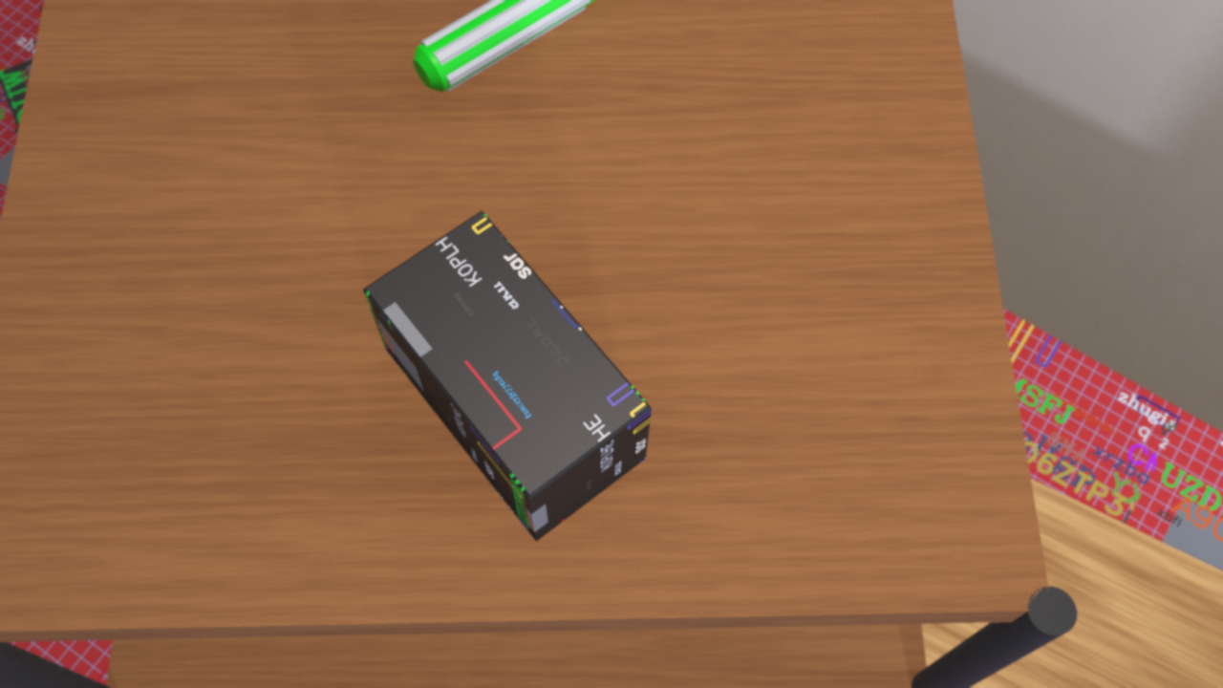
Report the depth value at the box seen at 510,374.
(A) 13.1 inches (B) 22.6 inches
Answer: A
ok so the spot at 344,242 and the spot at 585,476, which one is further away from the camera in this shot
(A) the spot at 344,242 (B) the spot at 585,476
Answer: A
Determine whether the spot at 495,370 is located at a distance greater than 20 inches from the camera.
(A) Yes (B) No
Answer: B
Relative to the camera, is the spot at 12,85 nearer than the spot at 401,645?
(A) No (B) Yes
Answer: A
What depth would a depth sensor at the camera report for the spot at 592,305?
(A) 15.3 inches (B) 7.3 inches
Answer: A
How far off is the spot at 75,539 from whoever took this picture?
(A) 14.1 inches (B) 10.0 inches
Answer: A
